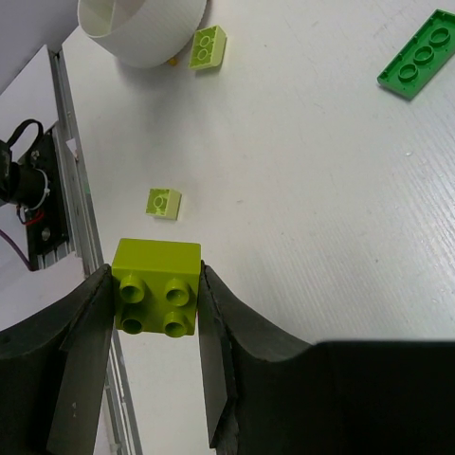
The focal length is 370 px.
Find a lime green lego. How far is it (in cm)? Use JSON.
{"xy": [156, 274], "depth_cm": 13.0}
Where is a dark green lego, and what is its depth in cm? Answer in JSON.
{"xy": [445, 30], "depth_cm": 28.8}
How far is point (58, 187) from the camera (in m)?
0.573
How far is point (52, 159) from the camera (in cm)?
59.6
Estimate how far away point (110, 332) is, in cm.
12.7
